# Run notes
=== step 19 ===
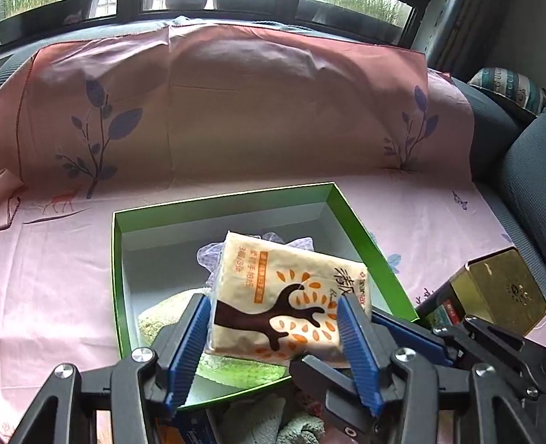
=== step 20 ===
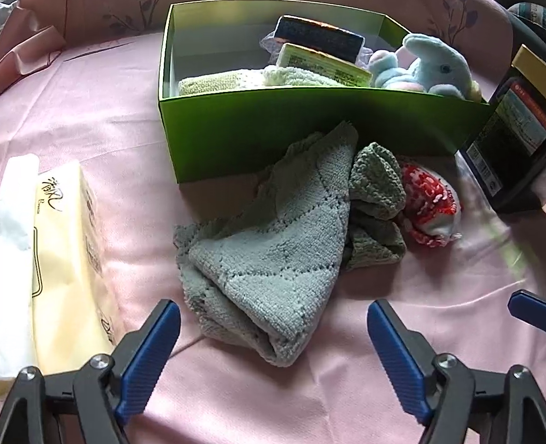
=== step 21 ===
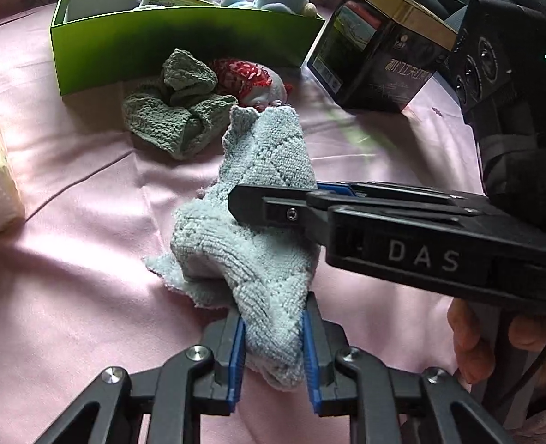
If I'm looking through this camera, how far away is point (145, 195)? It's roughly 6.5 inches from the lens.
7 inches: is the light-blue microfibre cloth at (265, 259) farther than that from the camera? Nope.
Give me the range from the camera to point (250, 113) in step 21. About 6.3 inches from the camera.
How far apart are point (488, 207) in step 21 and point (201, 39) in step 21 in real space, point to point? About 9.9 inches, straight-line.
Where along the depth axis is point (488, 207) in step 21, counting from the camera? About 3.5 inches from the camera.
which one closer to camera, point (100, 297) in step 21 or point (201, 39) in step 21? Point (100, 297) in step 21, it seems.
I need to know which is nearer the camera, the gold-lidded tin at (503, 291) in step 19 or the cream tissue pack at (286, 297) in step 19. The cream tissue pack is in front.
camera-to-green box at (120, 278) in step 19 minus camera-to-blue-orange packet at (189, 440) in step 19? Around 2.7 inches deeper.
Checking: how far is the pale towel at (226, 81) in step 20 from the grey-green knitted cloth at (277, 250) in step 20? About 5.7 inches apart.
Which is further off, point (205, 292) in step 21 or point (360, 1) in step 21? Looks like point (360, 1) in step 21.
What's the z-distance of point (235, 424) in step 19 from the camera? About 7.7 inches from the camera.
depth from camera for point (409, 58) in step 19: Somewhere near 17.9 inches.
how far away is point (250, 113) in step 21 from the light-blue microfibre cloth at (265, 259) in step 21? I'd say 3.6 inches.
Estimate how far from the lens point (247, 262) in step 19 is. Maybe 4.6 inches.
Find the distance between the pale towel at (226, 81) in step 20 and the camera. Approximately 8.0 inches.
